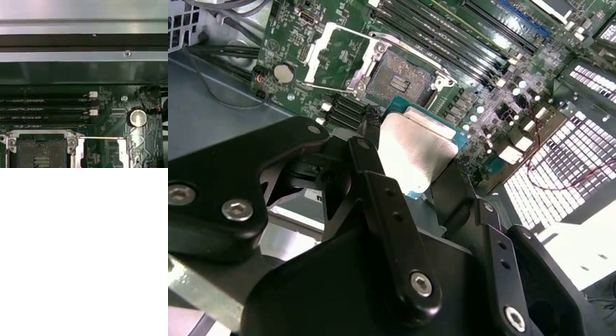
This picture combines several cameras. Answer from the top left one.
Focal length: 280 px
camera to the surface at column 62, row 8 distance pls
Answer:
Roughly 370 millimetres from the viewpoint.
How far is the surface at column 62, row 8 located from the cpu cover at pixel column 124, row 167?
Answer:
Somewhere around 214 millimetres.
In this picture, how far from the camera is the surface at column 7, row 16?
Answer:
Its depth is about 356 millimetres.
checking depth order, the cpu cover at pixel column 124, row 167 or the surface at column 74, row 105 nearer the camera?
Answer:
The cpu cover at pixel column 124, row 167, I think.
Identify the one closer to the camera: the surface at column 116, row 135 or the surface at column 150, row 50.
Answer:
I'd say the surface at column 150, row 50.
